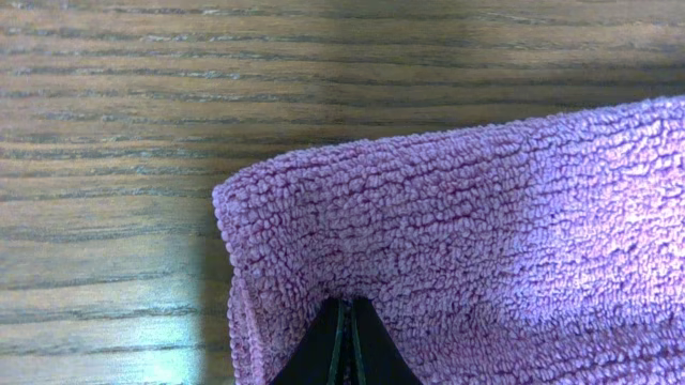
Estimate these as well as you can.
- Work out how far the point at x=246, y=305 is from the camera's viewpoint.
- 8.7 centimetres
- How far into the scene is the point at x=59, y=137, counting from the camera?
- 9.0 centimetres
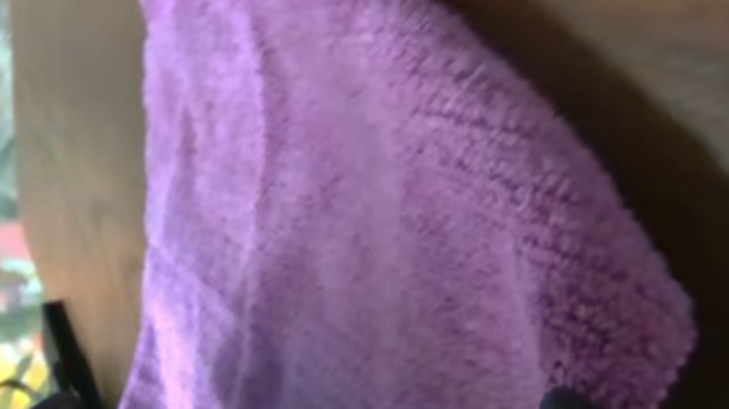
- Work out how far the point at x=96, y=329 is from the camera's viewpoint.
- 50.4 centimetres
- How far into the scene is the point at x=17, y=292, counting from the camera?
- 125.6 centimetres
